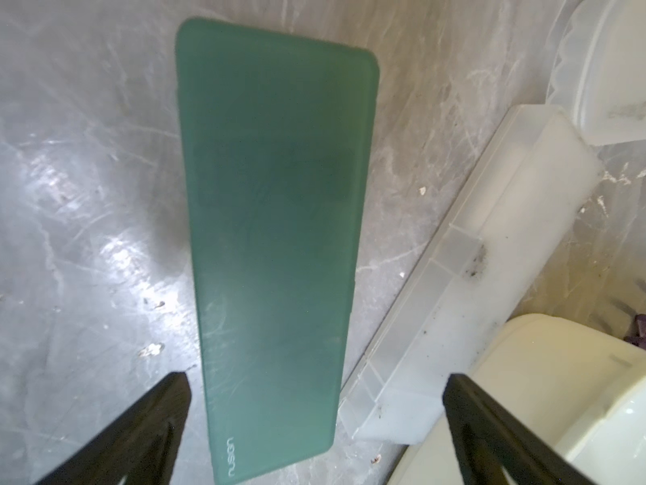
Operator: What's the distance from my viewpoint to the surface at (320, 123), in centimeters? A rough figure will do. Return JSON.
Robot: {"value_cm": 10}
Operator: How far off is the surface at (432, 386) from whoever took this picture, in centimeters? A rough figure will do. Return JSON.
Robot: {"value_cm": 18}
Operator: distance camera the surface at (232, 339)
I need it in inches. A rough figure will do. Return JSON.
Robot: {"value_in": 5}
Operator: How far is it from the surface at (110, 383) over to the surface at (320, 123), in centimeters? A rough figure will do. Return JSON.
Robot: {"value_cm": 15}
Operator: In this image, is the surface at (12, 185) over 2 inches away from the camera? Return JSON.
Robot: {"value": true}
